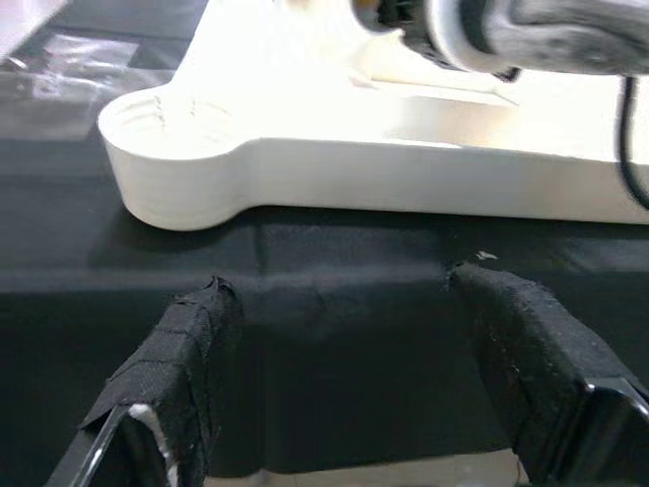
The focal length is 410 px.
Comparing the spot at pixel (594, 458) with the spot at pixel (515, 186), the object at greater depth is the spot at pixel (515, 186).
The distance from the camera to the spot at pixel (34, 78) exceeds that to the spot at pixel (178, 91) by 3.6 inches.
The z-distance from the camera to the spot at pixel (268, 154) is 7.1 inches.
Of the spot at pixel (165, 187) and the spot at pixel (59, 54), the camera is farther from the spot at pixel (59, 54).
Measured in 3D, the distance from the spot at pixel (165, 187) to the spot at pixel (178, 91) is 2.2 inches.
